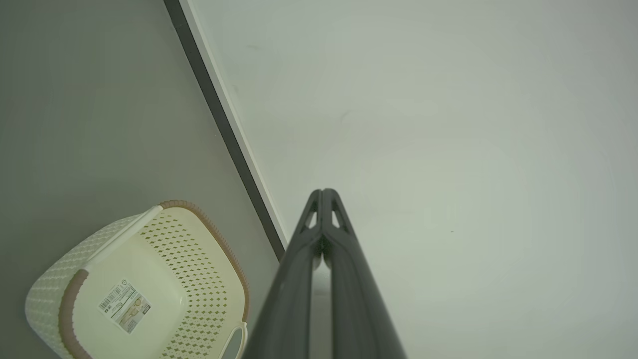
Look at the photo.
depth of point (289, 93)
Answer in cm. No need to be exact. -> roughly 61cm
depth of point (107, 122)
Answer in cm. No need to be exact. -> roughly 44cm
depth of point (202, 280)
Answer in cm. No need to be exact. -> roughly 53cm
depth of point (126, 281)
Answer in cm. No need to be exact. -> roughly 44cm
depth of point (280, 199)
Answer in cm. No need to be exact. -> roughly 82cm
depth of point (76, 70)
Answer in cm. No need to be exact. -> roughly 40cm
